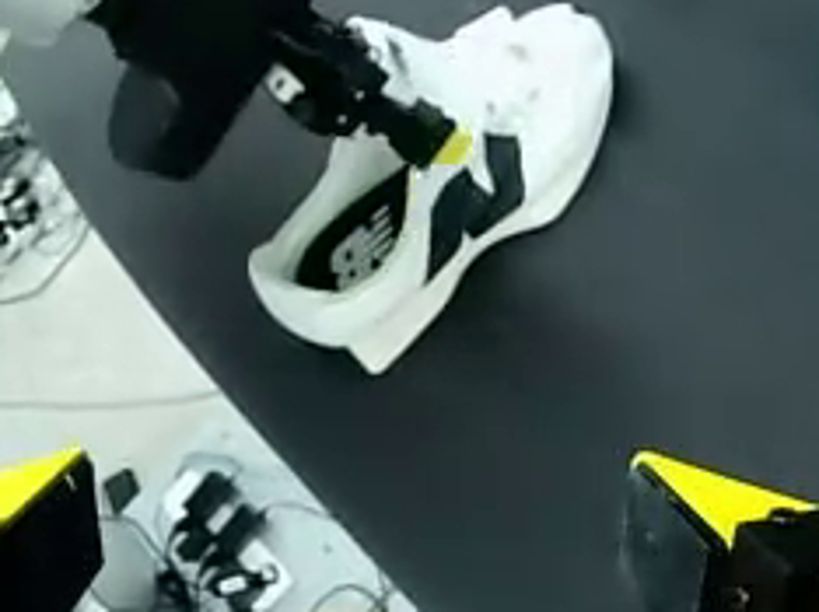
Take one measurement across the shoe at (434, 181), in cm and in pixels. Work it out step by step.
Physical size: about 24.5 cm
Edge pixels: (357, 357), (509, 12)
Size in the image = sqrt((509 - 357)^2 + (357 - 12)^2) = 377 px
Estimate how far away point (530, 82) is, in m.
0.462
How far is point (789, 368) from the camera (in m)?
0.390
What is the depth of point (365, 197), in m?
0.485
